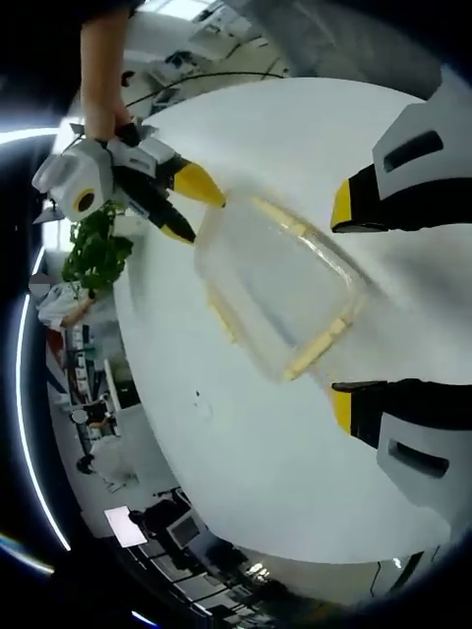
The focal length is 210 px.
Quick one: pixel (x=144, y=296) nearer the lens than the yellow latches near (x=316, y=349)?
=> No
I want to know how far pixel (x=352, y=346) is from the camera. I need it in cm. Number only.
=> 16.9
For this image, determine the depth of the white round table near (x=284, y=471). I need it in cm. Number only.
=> 22.6
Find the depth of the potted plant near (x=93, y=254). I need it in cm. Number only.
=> 51.9
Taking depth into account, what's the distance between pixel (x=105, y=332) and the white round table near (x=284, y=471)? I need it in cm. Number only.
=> 392.7
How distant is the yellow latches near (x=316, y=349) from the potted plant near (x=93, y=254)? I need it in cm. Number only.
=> 65.6
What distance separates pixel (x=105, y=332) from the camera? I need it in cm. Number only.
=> 328.2
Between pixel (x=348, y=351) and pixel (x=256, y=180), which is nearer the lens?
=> pixel (x=348, y=351)
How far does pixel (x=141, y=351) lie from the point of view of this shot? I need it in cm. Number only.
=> 72.0
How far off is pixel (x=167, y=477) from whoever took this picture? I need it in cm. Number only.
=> 64.8
